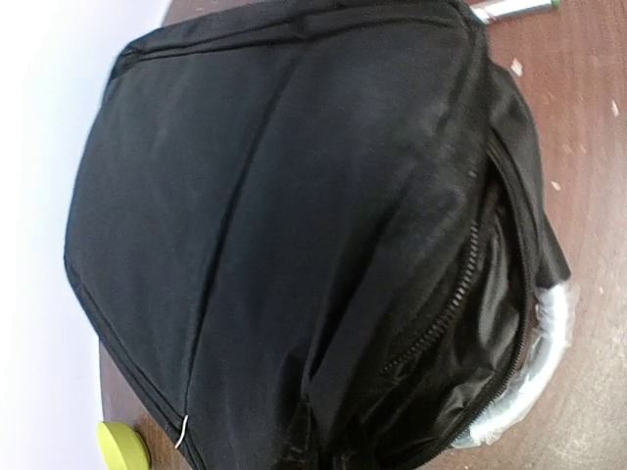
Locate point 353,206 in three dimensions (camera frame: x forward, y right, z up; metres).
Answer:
(0.131, 0.012, 0.015)

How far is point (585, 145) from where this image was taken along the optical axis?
0.136 meters

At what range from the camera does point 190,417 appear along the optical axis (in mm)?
190

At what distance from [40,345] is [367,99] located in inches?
23.35

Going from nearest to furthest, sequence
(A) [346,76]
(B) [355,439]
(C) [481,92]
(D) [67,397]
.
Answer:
(B) [355,439], (C) [481,92], (A) [346,76], (D) [67,397]

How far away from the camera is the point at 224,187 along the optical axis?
179 millimetres

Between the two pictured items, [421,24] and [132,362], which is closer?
[421,24]

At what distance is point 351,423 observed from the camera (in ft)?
0.253

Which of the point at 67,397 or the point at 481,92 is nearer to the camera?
the point at 481,92

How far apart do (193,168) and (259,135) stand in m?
0.057

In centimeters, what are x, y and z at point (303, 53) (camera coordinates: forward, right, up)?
(16.3, -1.0, 10.7)

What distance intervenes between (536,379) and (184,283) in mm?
210

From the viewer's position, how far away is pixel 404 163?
122 mm

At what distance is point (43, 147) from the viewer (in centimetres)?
35.4

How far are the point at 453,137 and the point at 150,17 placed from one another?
58.6 centimetres

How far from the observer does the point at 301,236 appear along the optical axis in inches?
5.65

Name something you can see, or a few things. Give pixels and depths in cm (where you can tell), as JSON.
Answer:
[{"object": "open zipper", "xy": [442, 323]}, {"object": "bag", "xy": [295, 216], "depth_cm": 14.7}]

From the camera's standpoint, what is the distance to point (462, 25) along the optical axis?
12.1cm
